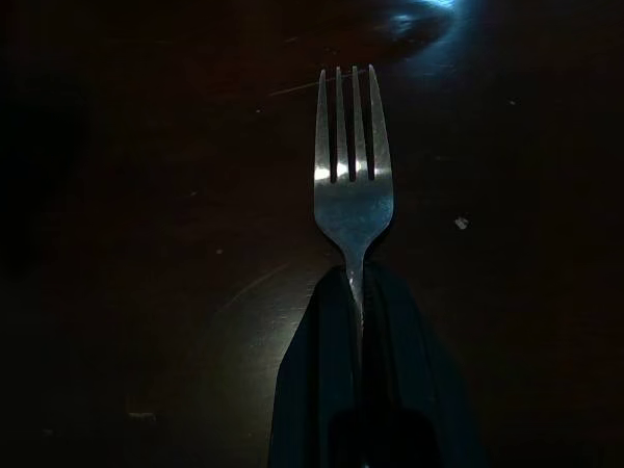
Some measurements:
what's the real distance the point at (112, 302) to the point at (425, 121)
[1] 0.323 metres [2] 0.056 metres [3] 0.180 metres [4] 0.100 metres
4
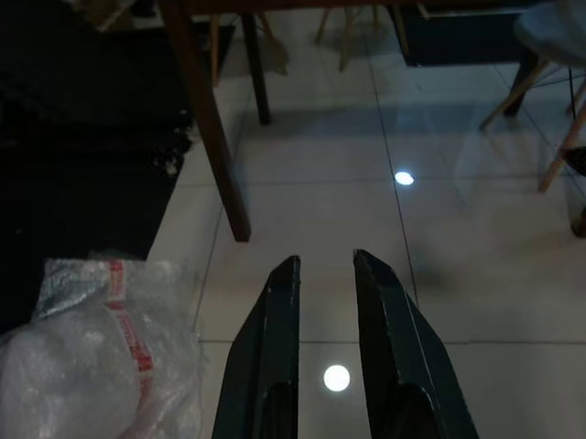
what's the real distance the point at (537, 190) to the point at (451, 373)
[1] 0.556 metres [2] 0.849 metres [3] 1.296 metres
3
